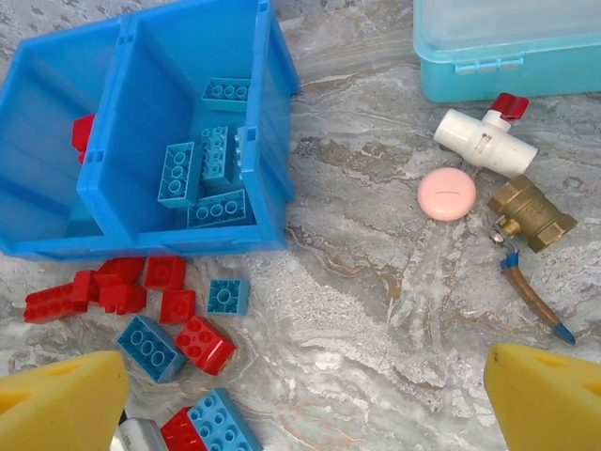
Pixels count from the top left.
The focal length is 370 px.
Query: How much jaw opening does the light blue brick at (228, 293) require?
Result: About 3.8 centimeters.
Query: Tell me the distance between the camera and the blue bin at (138, 69).
Result: Looks like 36.5 centimeters.
